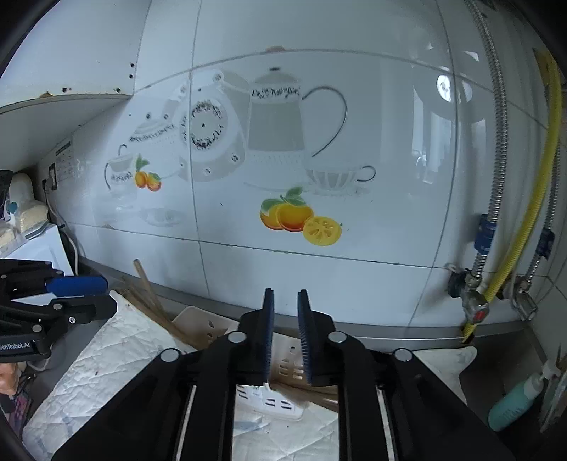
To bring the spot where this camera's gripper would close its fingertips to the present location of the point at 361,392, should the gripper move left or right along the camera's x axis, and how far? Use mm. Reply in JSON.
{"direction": "right", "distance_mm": 22}

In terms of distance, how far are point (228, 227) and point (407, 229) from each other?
0.750ft

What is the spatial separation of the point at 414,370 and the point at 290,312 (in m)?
0.275

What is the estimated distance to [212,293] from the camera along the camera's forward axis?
346 mm

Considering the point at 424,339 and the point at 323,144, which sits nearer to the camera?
the point at 323,144

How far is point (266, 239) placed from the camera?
11.04 inches

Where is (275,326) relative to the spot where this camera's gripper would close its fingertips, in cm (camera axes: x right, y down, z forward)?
(-1.3, 9.2, 18.1)

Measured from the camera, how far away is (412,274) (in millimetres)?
250

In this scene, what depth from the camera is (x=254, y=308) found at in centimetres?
33.6

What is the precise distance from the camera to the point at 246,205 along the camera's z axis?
0.875 ft

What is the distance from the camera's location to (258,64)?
0.190 metres

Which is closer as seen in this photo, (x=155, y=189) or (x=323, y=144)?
(x=323, y=144)

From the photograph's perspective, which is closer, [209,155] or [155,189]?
[209,155]

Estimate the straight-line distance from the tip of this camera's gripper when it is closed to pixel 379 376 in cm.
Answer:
7.6

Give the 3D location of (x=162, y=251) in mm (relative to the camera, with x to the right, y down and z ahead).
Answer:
(-210, 17, 338)

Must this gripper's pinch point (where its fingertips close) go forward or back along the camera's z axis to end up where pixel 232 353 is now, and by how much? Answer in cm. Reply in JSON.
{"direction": "back", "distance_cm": 6.1}

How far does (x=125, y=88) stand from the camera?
0.687ft

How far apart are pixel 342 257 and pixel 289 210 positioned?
89 mm

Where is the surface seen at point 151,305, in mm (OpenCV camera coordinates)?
(-162, 79, 226)

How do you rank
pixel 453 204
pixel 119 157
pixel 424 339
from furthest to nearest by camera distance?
pixel 119 157, pixel 424 339, pixel 453 204

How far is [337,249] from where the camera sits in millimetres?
262

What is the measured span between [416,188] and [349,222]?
0.091 m

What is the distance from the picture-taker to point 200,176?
26.5 centimetres

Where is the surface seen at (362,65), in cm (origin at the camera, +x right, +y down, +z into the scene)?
(8.6, -19.0, 16.7)

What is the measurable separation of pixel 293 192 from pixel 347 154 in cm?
7.6

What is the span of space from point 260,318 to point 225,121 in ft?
0.763

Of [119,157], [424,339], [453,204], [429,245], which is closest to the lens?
[453,204]
